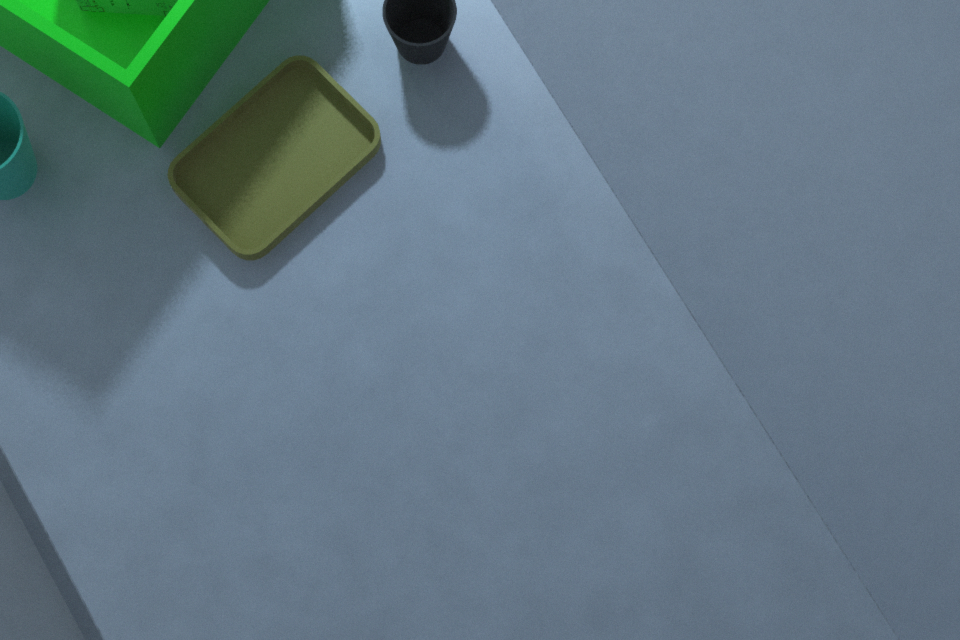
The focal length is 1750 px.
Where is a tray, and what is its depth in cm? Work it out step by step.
Location: (274, 157)
Edge pixels: (203, 221), (346, 91)
Apparent size = √((346 − 203)² + (221 − 91)²) = 193 px
True size ≈ 19.6 cm
Distance = focal length × true size / apparent size = 1750 × 19.6 / 193 = 177.7 cm
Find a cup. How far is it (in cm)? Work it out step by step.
Location: (420, 27)
Edge pixels: (389, 32), (450, 32)
Apparent size = 450 − 389 = 61 px
True size ≈ 6.2 cm
Distance = focal length × true size / apparent size = 1750 × 6.2 / 61 = 177.9 cm
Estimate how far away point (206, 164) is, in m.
1.755
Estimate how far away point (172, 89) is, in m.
1.698
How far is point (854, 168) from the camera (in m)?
2.759
